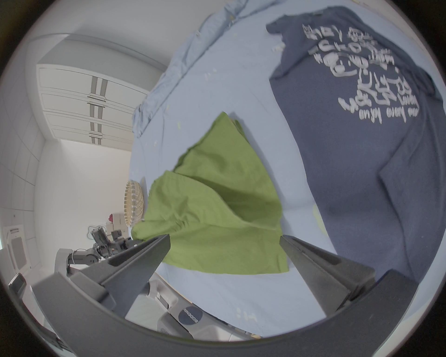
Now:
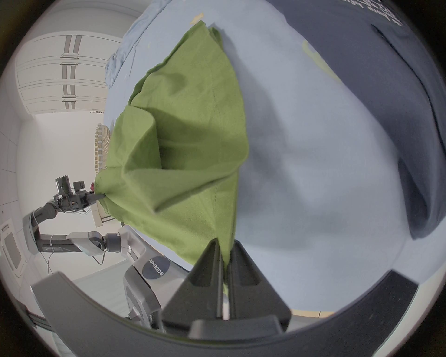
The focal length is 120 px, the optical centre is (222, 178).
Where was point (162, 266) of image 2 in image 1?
[196, 315]
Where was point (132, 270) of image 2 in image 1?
[168, 316]
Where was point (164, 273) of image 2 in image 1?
[198, 320]
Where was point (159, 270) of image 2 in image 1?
[194, 318]
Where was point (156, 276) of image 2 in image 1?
[192, 323]
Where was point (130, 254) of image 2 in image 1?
[158, 299]
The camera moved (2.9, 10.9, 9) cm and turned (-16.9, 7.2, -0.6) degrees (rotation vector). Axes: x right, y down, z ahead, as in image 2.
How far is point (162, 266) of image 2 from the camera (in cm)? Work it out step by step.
In image 1: (196, 315)
Lens distortion: too large to triangulate
Depth by eye ≈ 23.0 cm
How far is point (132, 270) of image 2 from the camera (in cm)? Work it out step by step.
In image 1: (168, 316)
Lens distortion: too large to triangulate
Depth by eye ≈ 21.8 cm
